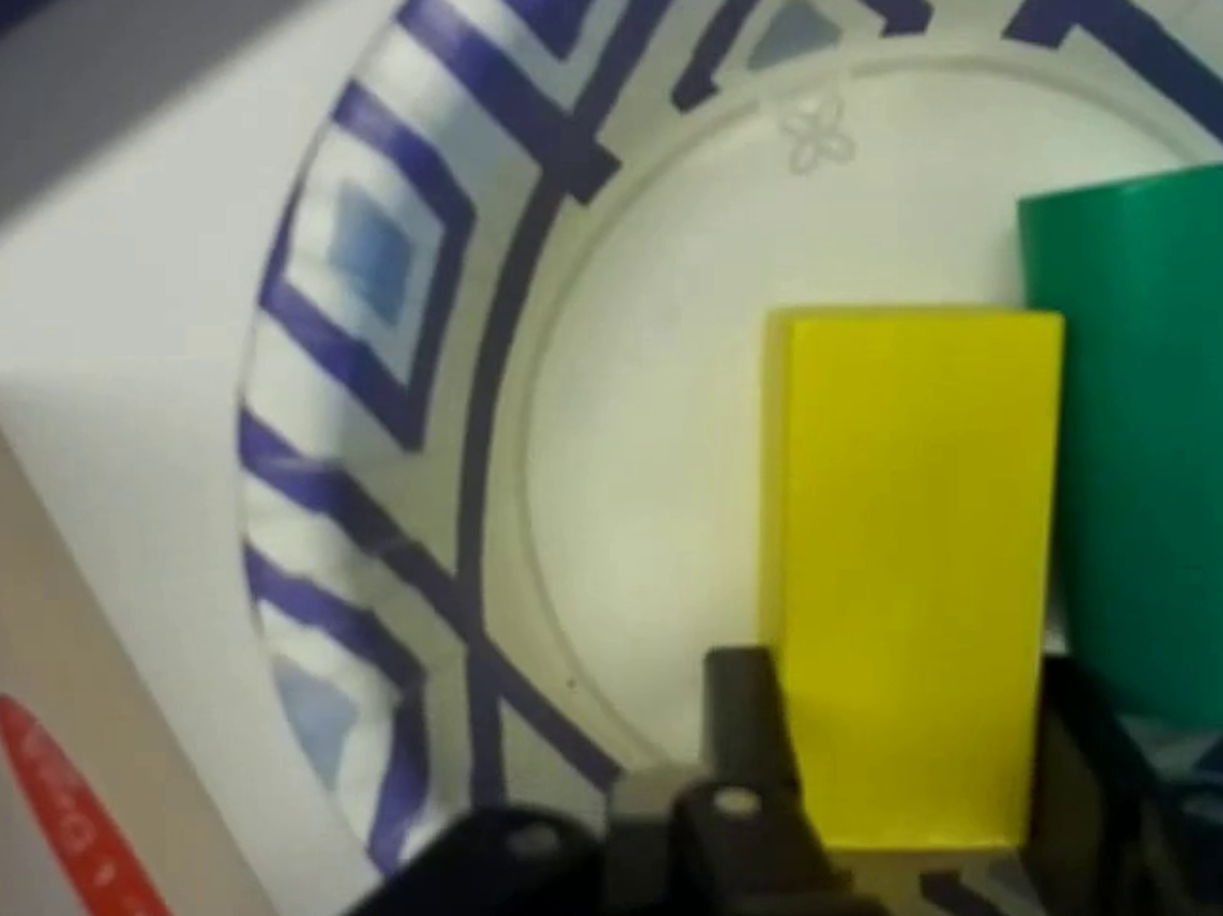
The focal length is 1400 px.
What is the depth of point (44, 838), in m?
0.149
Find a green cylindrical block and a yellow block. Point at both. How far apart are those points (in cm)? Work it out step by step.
Green cylindrical block: at (1161, 258), depth ≈ 15.0 cm
Yellow block: at (915, 391), depth ≈ 15.0 cm
Difference across the image ≈ 3.0 cm
Depth difference = 15.0 − 15.0 = 0.0 cm
Straight-line distance = √(difference across the image² + depth difference²) = √(3.0² + 0.0²) = 3.0 cm
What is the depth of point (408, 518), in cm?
16.1
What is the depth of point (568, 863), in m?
0.117
